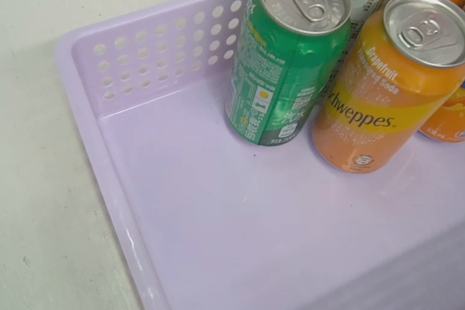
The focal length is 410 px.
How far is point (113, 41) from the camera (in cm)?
28.2
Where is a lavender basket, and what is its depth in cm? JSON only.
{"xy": [323, 286], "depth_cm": 28.9}
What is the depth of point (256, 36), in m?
0.25
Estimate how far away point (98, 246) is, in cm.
29.2
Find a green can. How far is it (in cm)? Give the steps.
Position in the image: (295, 33)
Endpoints: (241, 31), (329, 75)
Size in pixels = √((329 - 241)² + (75 - 31)²) = 98 px
True size ≈ 6.1 cm
Depth = focal length · true size / size in pixels = 410 · 6.1 / 98 = 25.5 cm
